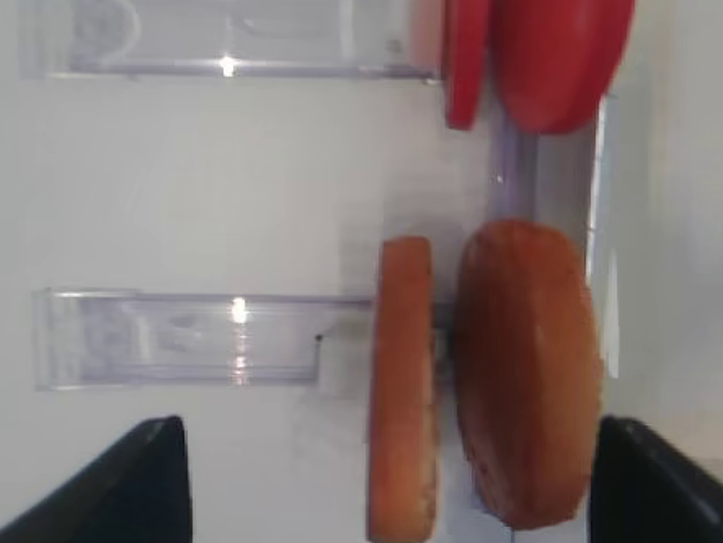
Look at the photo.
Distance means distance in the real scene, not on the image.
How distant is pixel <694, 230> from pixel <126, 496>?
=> 251mm.
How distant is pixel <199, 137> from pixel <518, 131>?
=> 116mm.
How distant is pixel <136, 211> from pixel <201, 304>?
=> 42mm.
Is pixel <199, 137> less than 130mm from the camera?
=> Nope.
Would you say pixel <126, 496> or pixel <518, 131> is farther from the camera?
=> Pixel <518, 131>.
